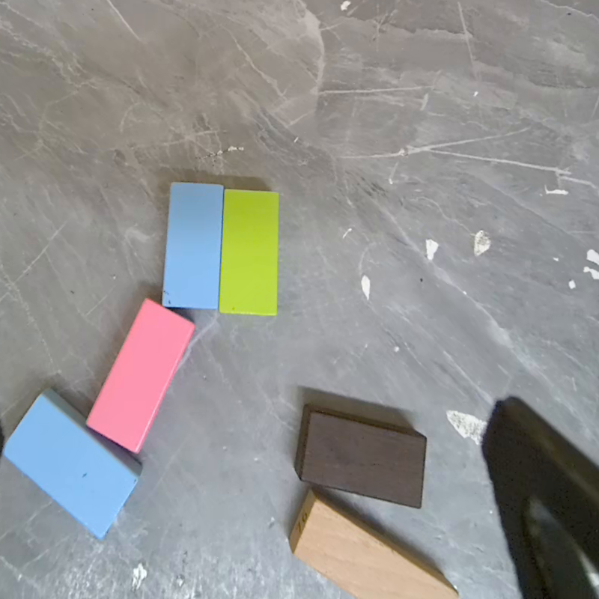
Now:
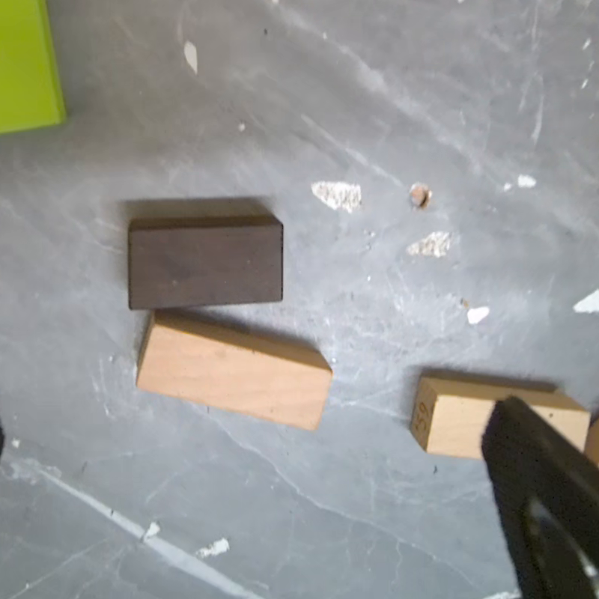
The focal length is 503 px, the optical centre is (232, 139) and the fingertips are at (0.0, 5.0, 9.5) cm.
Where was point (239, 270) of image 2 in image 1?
[388, 470]
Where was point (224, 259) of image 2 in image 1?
[378, 456]
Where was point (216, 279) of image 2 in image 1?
[370, 472]
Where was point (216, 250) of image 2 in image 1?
[373, 446]
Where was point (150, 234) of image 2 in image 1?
[323, 418]
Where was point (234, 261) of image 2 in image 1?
[386, 460]
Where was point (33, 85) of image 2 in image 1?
[263, 286]
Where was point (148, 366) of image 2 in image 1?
[305, 537]
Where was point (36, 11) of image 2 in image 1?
[275, 236]
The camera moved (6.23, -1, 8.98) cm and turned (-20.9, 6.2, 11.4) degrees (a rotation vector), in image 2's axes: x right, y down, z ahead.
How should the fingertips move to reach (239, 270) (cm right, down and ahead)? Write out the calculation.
Match in image 1: (388, 470)
Lens distortion: small
Without the rotation = (388, 470) rotated by (20.9, -6.2, -11.4) degrees = (349, 221)
Parallax in x = 349 − 239 = 110 px
Pixels from centre = 349 − 232 = 117 px
Depth = (focal length × move right − pixels from centre × move ahead) / parallax = (503 × 6.23 − 117 × 8.98) / 110 = (3133.69 − 1050.66) / 110 = 2083.03 / 110 = 18.9 cm
Right of the camera ≈ 0.2 cm
Down from the camera ≈ 4.6 cm
From the fingertips = (right, down, depth) − fingertips = (0.2, 4.6, 18.9) − (0.0, 5.0, 9.5) = (0.2, -0.4, 9.4) cm
Would the fingertips close on that exact spot? no
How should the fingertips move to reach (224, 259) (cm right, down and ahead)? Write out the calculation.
Match in image 1: (378, 456)
Lens distortion: small
Without the rotation = (378, 456) rotated by (20.9, -6.2, -11.4) degrees = (339, 212)
Parallax in x = 339 − 224 = 115 px
Pixels from centre = 339 − 232 = 107 px
Depth = (focal length × move right − pixels from centre × move ahead) / parallax = (503 × 6.23 − 107 × 8.98) / 115 = (3133.69 − 960.86) / 115 = 2172.83 / 115 = 18.9 cm
Right of the camera ≈ -0.3 cm
Down from the camera ≈ 4.2 cm
From the fingertips = (right, down, depth) − fingertips = (-0.3, 4.2, 18.9) − (0.0, 5.0, 9.5) = (-0.3, -0.8, 9.4) cm
Would the fingertips close on that exact spot? no
